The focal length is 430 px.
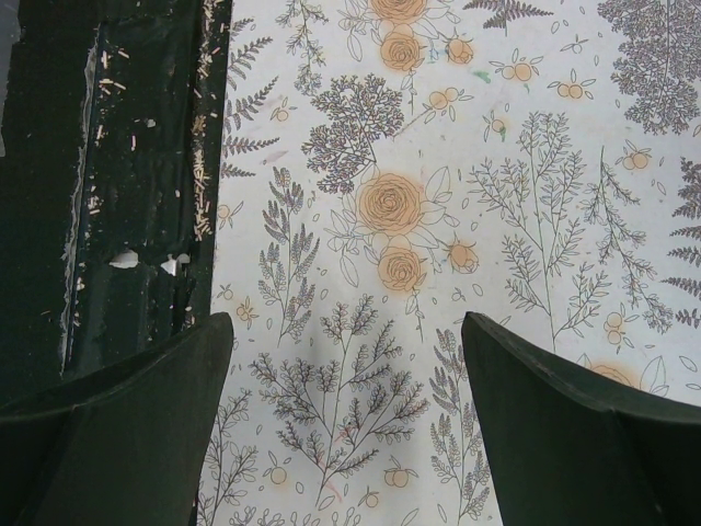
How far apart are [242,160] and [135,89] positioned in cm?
9.2

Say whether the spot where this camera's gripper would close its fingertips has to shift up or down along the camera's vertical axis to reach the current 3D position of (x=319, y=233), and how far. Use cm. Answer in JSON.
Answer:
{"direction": "up", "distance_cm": 4.0}

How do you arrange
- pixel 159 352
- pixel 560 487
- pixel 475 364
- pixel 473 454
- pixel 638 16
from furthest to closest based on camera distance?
pixel 638 16 → pixel 473 454 → pixel 475 364 → pixel 159 352 → pixel 560 487

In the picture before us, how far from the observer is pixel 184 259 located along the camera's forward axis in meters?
0.27

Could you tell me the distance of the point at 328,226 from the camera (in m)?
0.27

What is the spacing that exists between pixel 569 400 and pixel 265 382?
20.0 cm

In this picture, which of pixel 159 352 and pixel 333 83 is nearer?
pixel 159 352

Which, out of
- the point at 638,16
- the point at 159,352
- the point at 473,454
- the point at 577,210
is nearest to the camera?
the point at 159,352

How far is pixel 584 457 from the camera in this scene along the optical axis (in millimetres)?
73

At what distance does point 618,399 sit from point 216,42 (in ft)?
1.07

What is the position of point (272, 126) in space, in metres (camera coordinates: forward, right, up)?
(0.277, -0.051, 0.091)

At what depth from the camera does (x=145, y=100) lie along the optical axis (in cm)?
28.4

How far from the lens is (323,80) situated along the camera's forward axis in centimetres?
28.2

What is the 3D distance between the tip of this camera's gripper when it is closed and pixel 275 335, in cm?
11.7

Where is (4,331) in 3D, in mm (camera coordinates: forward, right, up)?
(255, -208, -38)

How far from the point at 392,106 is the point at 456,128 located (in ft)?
0.14

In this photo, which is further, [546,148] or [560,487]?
[546,148]

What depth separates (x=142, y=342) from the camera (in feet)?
0.85

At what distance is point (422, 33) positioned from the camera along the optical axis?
28.7cm

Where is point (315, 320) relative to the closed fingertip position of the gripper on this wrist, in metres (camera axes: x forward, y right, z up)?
(0.108, -0.019, -0.012)

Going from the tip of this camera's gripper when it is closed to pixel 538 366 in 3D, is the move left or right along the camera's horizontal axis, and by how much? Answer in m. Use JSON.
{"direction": "right", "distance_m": 0.044}

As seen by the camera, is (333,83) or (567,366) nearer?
(567,366)

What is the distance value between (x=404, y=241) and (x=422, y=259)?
0.01 metres

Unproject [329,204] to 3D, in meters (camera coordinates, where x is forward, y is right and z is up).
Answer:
(0.269, -0.014, 0.040)

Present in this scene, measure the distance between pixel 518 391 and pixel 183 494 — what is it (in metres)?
0.09

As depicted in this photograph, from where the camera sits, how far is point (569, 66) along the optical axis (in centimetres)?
28.4

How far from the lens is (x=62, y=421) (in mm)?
64
